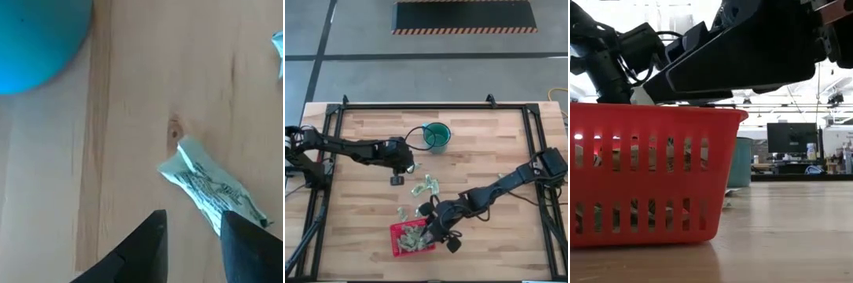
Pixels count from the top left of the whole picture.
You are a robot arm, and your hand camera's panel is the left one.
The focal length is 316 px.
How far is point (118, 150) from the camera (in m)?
0.157
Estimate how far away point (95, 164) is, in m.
0.158
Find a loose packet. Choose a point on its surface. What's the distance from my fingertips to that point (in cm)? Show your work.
Where the fingertips would meet: pixel (195, 224), depth ≈ 11.0 cm
Loose packet: pixel (214, 189), depth ≈ 13.8 cm
Forward = object depth - fingertip depth = 13.8 - 11.0 = 2.8 cm
Right of the fingertips ≈ 1.1 cm
Down from the fingertips ≈ -1.0 cm
Distance = √(forward² + right² + down²) = √(2.8² + 1.1² + (-1.0)²) = 3.2 cm
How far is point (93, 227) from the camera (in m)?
0.153
